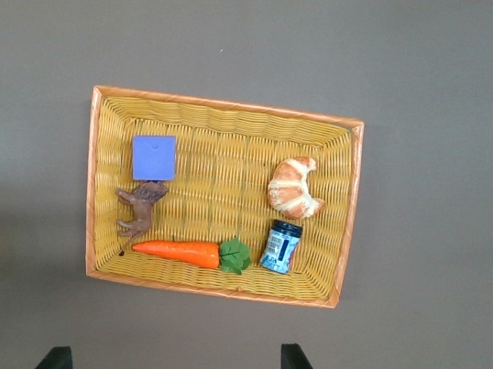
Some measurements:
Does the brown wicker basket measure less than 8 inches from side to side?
no
